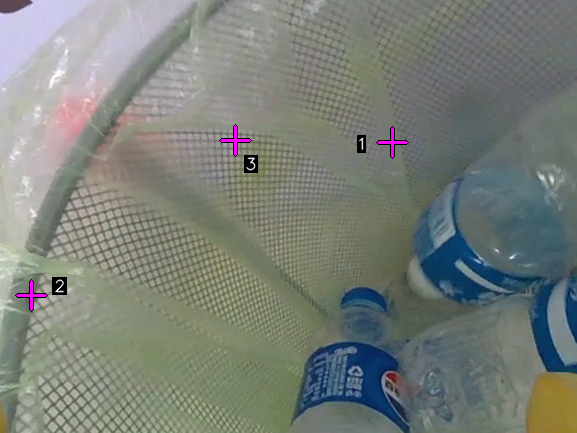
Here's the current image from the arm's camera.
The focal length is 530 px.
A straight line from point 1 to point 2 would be eighteen centimetres long.
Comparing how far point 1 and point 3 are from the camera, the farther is point 1.
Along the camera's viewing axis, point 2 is fifteen centimetres out.
